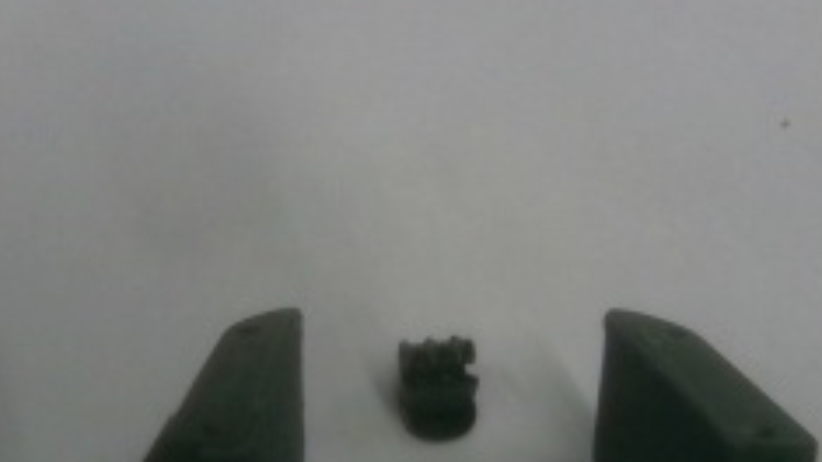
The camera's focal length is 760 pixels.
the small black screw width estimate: 12 mm
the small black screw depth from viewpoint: 115 mm
